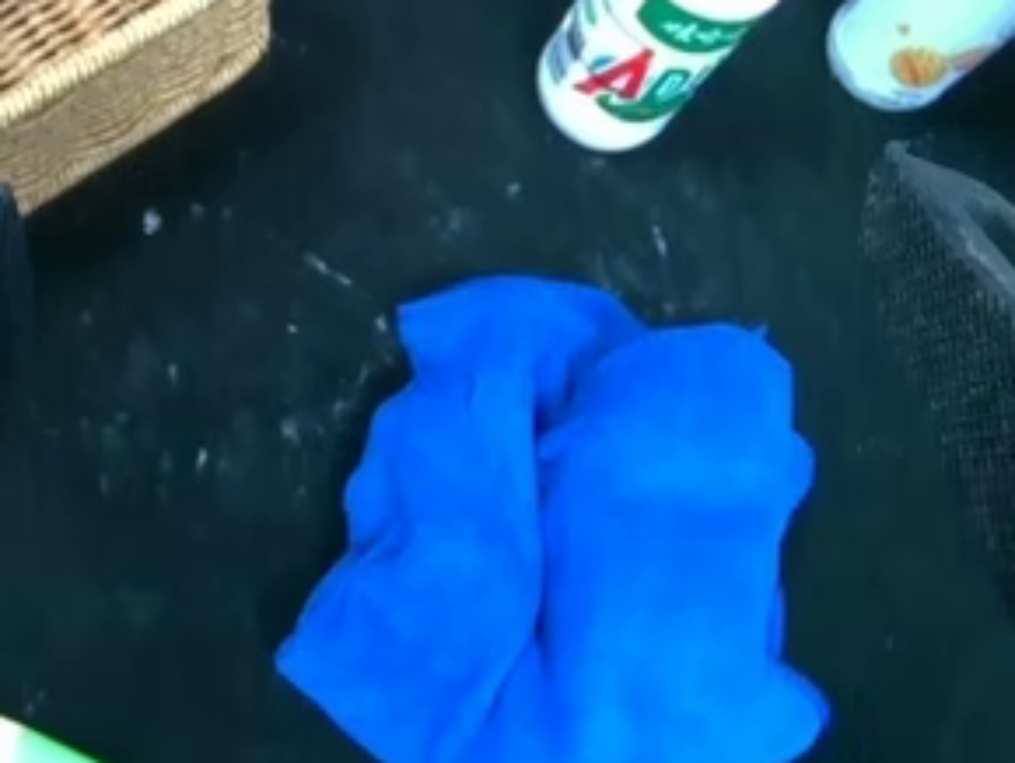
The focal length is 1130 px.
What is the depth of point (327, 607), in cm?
30.6
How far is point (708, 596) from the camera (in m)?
0.299
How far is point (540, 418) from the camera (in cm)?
33.5
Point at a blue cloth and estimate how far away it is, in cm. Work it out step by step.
Pixel: (533, 645)
Endpoints: (346, 502), (782, 619)
Apparent size = √((782 - 346)² + (619 - 502)²) = 451 px
True size ≈ 12.3 cm
Depth = focal length · true size / apparent size = 1130 · 12.3 / 451 = 30.8 cm
